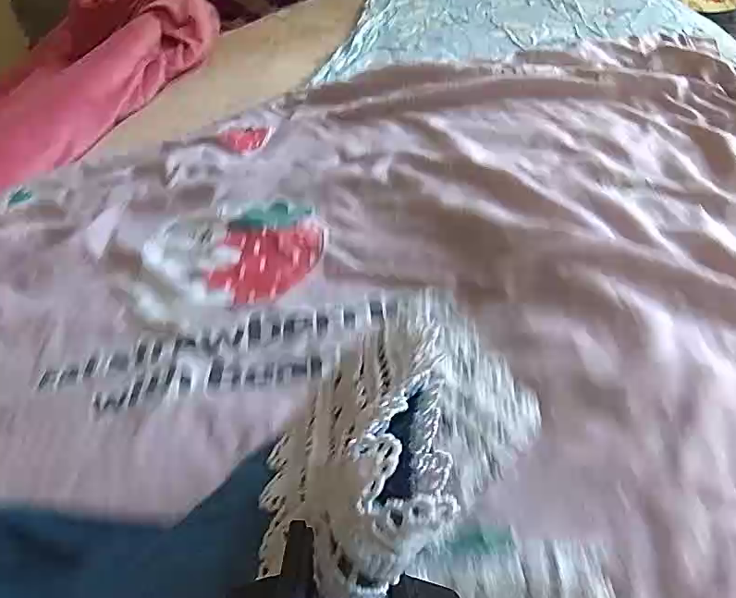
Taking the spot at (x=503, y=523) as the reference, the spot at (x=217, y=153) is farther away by 35.6cm.
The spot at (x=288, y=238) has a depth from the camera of 38.8cm.
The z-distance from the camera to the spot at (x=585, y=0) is 80.2cm.
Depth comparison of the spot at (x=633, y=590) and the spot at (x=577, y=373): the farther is the spot at (x=577, y=373).
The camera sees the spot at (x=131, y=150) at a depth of 62.9cm.
